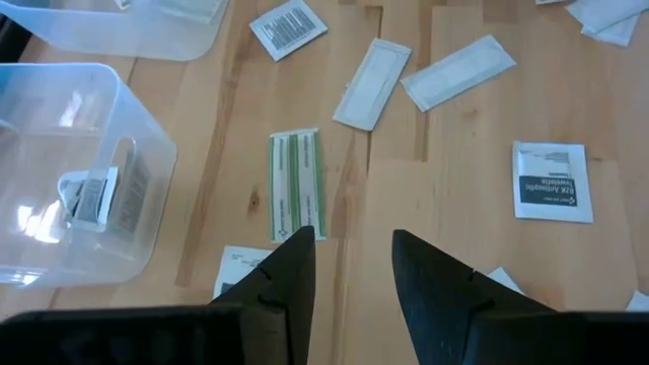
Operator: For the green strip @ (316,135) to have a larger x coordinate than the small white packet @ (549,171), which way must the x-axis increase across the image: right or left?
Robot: Left.
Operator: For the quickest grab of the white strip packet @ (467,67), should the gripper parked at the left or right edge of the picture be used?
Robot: Right.
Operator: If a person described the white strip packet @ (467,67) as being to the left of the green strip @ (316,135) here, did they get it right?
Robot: No.
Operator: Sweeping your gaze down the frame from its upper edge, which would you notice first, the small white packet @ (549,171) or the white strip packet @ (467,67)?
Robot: The white strip packet.
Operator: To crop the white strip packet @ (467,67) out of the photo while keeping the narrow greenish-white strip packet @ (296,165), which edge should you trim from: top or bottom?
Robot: Top.
